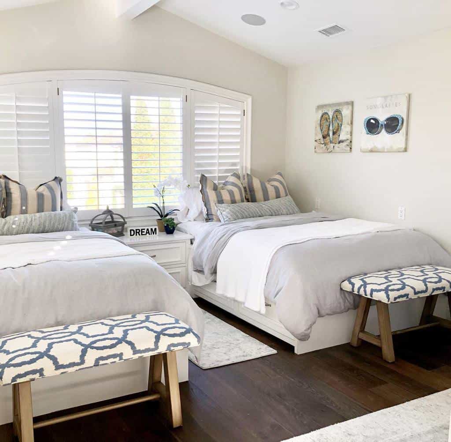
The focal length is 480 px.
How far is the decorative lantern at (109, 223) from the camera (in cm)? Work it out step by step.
Endpoints: (90, 221), (124, 229)
Real size ≈ 29.8 cm
Size in pixels = sqrt((124 - 90)^2 + (229 - 221)^2) = 35 px
Depth = focal length * real size / size in pixels = 480 * 29.8 / 35 = 408.7 cm
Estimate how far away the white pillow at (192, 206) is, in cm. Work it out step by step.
Endpoints: (190, 187), (190, 221)
Real size ≈ 30.7 cm
Size in pixels = 221 - 187 = 34 px
Depth = focal length * real size / size in pixels = 480 * 30.7 / 34 = 433.4 cm
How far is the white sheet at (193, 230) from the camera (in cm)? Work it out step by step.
Endpoints: (176, 229), (214, 223)
Real size ≈ 33.5 cm
Size in pixels = sqrt((214 - 176)^2 + (229 - 223)^2) = 38 px
Depth = focal length * real size / size in pixels = 480 * 33.5 / 38 = 423.2 cm
